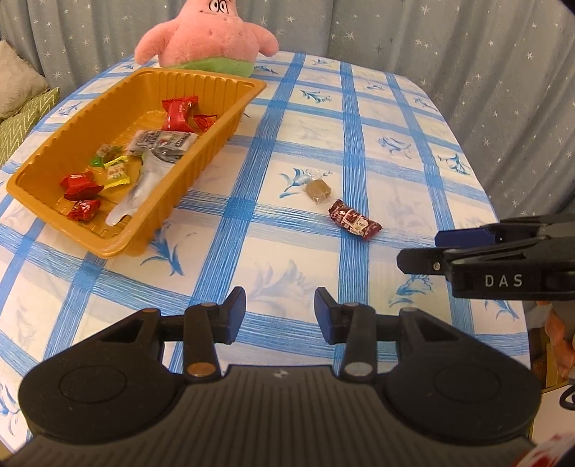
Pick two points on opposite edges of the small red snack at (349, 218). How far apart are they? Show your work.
Actual span ~ 4.9 cm
Endpoints: (331, 207), (374, 234)
Span in the image = sqrt((374 - 331)**2 + (234 - 207)**2) = 51 px
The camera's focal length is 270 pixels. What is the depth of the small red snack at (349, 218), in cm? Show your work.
Depth = focal length * actual span / span in the image = 270 * 4.9 / 51 = 25.9 cm
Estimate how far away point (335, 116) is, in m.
0.38
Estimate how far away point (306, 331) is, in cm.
19.4
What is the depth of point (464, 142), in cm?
75.4
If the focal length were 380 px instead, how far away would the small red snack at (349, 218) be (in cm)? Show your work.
Depth = focal length * actual span / span in the image = 380 * 4.9 / 51 = 36.5 cm
